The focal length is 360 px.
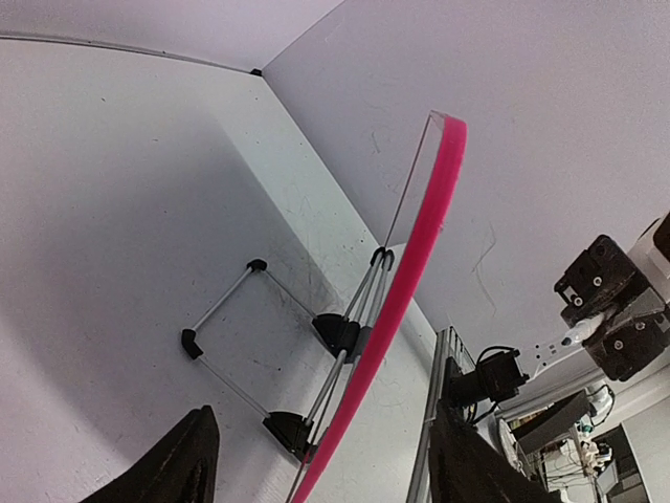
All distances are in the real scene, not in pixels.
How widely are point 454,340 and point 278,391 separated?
567mm

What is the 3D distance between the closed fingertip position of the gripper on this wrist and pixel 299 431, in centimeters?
22.8

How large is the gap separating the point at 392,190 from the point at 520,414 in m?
0.66

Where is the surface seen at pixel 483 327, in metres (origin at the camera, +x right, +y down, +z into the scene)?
(0.363, 0.190, 0.755)

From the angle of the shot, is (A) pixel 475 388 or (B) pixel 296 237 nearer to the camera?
(B) pixel 296 237

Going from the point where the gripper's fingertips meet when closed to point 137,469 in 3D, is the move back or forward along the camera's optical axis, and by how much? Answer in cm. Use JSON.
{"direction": "back", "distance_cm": 3.6}

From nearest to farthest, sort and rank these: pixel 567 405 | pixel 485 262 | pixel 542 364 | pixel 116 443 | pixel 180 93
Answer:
pixel 116 443 < pixel 180 93 < pixel 542 364 < pixel 485 262 < pixel 567 405

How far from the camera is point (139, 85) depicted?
38.1cm

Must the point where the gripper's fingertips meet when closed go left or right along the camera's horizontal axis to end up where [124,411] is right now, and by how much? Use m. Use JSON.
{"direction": "left", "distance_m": 0.138}

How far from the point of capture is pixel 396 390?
0.50m

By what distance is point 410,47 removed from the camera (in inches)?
25.66

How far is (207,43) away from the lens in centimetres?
54.3

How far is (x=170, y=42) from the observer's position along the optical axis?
477 mm

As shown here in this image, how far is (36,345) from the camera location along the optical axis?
17.0 centimetres

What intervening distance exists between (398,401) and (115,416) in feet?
1.32

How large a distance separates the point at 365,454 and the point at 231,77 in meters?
0.65

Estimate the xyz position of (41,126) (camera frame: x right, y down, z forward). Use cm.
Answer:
(-25.8, -10.7, 23.9)

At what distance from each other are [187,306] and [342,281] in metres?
0.29

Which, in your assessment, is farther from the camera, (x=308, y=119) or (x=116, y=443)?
(x=308, y=119)

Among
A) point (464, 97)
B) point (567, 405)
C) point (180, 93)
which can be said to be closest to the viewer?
point (180, 93)

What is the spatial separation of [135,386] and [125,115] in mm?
287

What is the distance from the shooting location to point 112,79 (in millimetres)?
343

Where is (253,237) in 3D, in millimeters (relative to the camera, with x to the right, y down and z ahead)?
(-87, -9, 423)

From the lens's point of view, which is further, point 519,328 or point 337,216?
point 519,328

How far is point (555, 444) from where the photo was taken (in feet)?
7.49

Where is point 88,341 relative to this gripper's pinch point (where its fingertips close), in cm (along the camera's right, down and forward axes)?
(-16.5, 1.5, 11.0)

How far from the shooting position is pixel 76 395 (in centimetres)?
17.7
